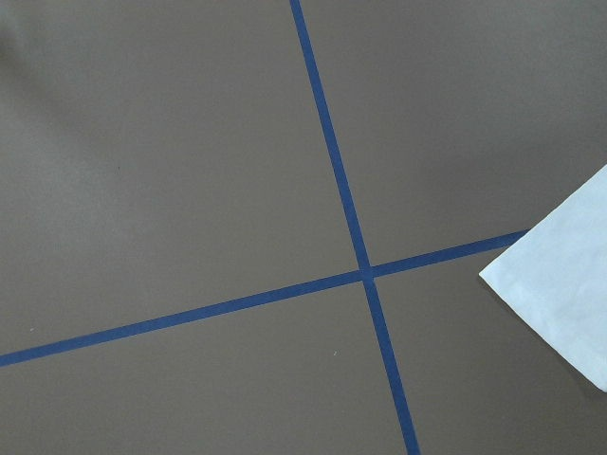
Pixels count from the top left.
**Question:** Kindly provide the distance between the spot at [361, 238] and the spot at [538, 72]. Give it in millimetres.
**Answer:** approx. 229mm

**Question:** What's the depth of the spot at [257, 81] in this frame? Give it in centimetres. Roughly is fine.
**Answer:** approx. 44cm

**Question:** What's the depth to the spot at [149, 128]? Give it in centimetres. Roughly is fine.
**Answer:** approx. 44cm

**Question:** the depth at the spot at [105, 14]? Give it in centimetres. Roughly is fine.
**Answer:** approx. 48cm

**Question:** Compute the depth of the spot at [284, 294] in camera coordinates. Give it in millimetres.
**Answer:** approx. 390mm

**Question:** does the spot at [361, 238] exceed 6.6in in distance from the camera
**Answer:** yes

